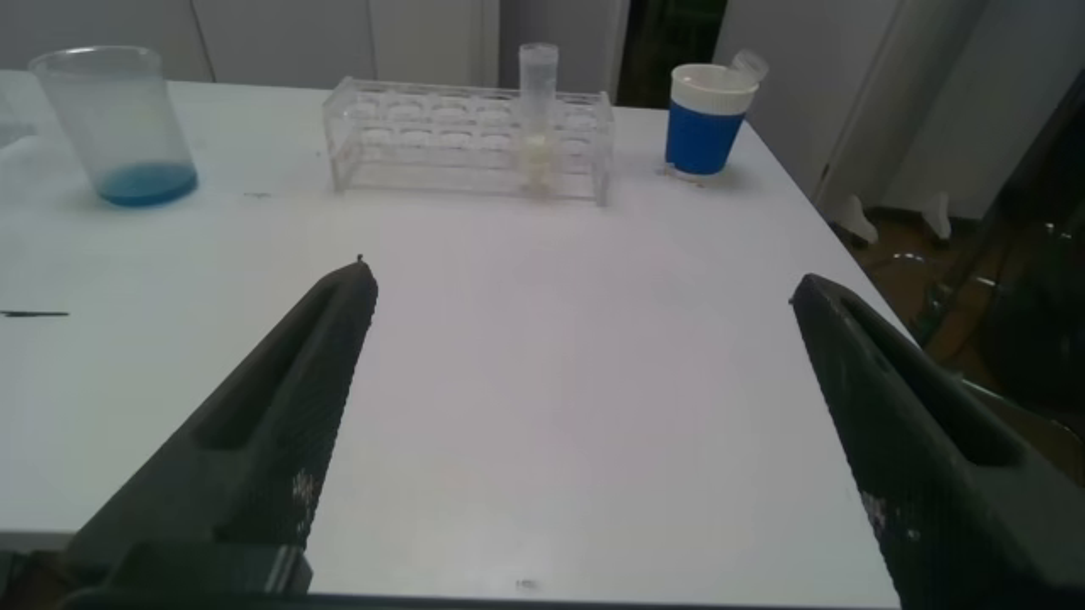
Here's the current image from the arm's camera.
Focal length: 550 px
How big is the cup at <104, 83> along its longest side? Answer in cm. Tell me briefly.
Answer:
Around 12.1 cm, longest side.
